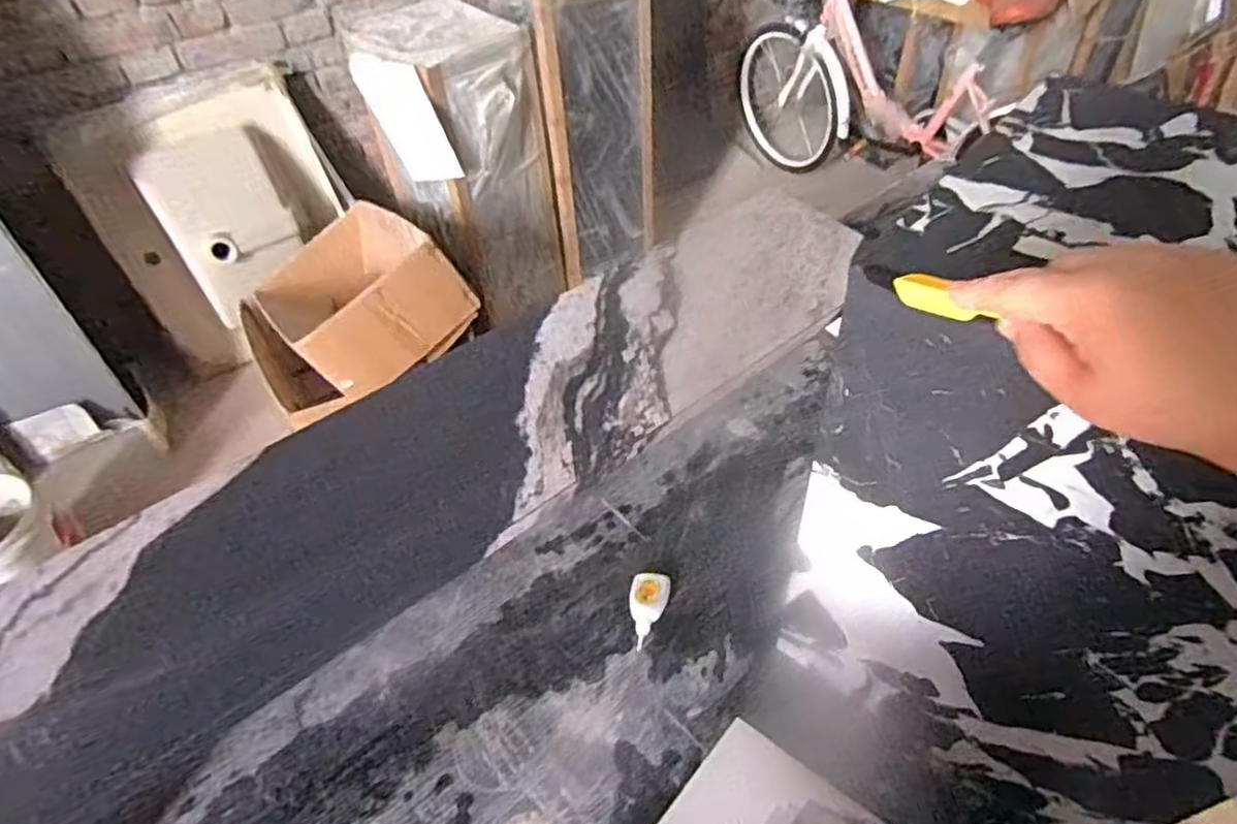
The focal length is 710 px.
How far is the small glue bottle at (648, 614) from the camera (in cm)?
81.1
